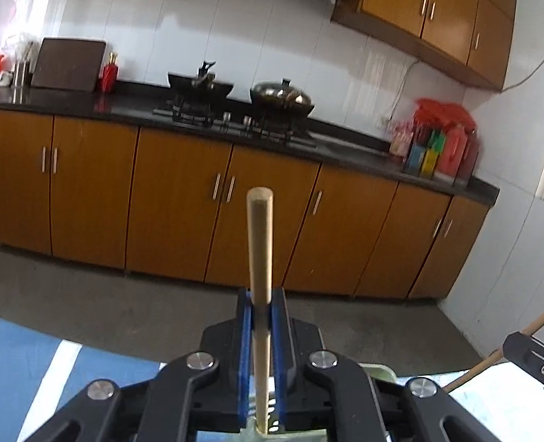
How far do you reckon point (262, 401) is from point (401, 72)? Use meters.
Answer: Around 2.108 m
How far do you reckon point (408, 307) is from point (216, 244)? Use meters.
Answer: Around 1.260 m
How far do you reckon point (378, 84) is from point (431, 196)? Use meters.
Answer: Around 0.786 m
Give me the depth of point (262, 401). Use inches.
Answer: Around 5.7 in
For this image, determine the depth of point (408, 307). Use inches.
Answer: Around 72.3 in
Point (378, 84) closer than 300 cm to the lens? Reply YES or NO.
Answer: YES
